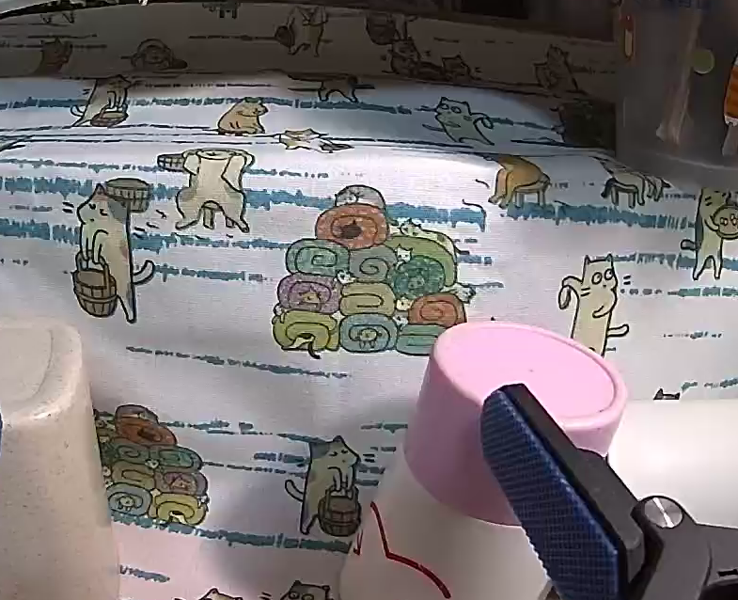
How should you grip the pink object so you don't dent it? Gently, by its sides
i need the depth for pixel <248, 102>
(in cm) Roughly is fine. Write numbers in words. twenty-seven centimetres
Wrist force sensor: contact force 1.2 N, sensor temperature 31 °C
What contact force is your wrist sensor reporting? The wrist sensor reports a contact force of 1.2 N.
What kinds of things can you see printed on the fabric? Cats, buckets, stools, rolled-up bundles, blue lines
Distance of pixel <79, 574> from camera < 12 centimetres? no
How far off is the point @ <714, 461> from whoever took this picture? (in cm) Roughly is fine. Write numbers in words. twenty centimetres
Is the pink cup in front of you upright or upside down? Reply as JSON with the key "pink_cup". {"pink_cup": "upside down"}
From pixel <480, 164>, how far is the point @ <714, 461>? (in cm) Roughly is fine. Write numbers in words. fifteen centimetres
